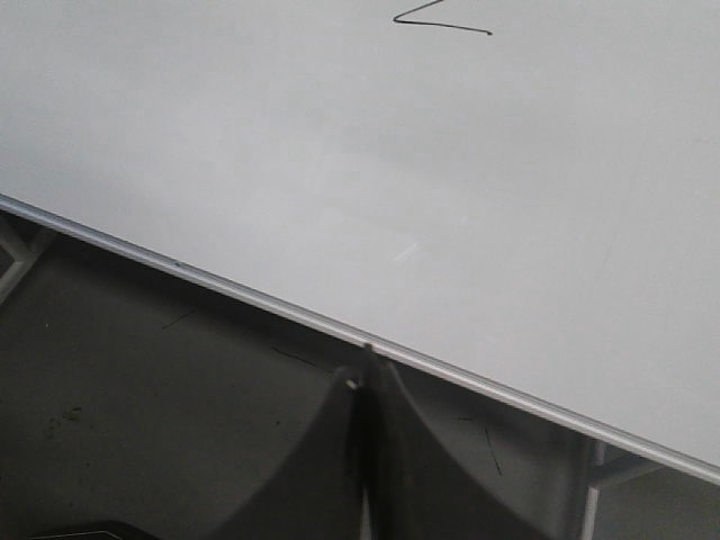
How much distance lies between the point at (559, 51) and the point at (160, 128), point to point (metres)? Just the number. 0.322
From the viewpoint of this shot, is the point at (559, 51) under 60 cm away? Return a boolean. true
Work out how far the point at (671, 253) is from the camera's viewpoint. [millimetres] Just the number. 398
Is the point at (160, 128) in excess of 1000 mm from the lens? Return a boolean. false
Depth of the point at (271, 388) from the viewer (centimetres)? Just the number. 118.0
